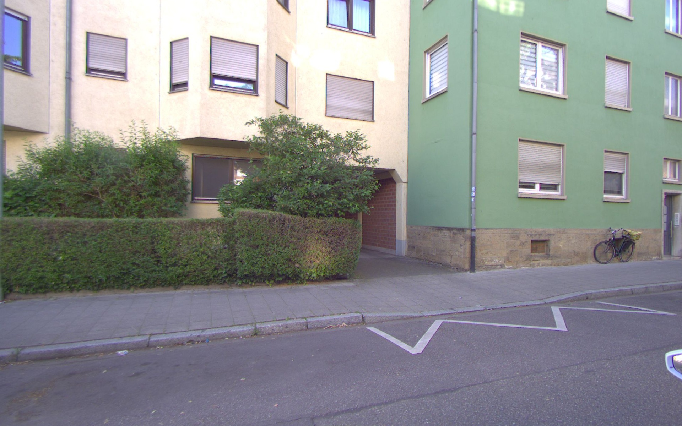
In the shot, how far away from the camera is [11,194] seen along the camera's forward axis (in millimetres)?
6582

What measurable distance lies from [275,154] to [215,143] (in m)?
2.92

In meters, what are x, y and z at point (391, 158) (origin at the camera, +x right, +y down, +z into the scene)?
(1.65, -1.86, 11.90)

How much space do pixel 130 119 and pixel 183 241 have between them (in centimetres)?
437

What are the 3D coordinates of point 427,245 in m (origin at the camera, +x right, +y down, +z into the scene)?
(2.62, 0.90, 10.86)

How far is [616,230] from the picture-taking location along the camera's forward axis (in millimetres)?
11775

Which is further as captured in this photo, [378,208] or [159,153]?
[378,208]

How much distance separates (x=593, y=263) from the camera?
10718 millimetres

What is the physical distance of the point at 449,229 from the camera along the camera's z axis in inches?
392

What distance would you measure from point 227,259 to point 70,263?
2.54 metres

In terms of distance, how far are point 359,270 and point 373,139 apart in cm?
469

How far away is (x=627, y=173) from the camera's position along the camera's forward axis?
12.1 metres

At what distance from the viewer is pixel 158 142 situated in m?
7.98

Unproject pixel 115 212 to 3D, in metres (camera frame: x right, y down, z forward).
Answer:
(-4.79, -0.07, 7.35)

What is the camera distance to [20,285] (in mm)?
5761

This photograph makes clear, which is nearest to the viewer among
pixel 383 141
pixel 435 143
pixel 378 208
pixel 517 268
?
pixel 517 268

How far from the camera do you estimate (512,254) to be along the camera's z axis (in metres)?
10.1

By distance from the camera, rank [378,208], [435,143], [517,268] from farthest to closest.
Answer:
[378,208] → [435,143] → [517,268]

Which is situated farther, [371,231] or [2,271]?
[371,231]

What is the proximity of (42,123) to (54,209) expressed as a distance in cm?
290

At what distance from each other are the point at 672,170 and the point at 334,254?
46.3 ft

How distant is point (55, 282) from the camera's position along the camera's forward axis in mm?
5933

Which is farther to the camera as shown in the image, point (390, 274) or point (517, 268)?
point (517, 268)
